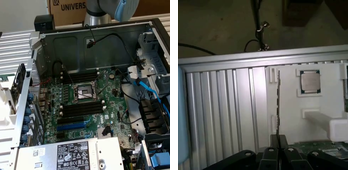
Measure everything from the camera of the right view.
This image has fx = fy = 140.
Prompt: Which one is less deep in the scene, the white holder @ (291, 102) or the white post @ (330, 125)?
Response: The white post is in front.

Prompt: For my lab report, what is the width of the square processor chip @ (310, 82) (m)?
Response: About 0.044 m across.

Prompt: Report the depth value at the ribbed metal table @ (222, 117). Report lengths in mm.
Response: Looks like 332 mm.

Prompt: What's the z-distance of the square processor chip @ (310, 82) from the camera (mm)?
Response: Estimated at 315 mm.

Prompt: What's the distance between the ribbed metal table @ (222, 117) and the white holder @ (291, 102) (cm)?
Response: Around 16.7 cm.

